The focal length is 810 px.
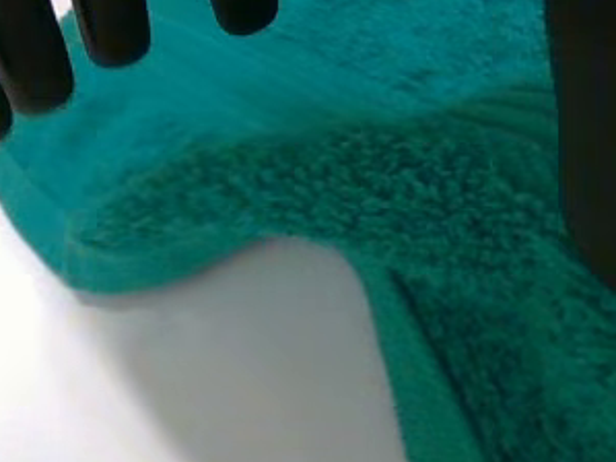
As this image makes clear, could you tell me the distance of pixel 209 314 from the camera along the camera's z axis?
205 mm

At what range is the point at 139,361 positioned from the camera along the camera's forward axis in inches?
8.31

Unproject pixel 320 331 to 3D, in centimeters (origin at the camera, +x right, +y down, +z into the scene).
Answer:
(0.2, 2.2, 18.2)

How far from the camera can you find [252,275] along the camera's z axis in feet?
0.667

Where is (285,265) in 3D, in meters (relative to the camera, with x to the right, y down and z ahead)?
(-0.006, 0.008, 0.199)

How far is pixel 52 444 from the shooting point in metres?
0.212

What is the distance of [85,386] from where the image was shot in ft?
0.713

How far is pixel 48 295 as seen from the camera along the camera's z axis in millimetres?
254

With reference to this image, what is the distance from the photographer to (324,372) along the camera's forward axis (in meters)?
0.175

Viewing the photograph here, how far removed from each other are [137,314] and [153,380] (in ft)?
0.082

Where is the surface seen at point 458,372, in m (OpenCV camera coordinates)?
(0.028, 0.027, 0.155)

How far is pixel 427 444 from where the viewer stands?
0.152m

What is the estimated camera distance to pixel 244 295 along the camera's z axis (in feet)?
0.660
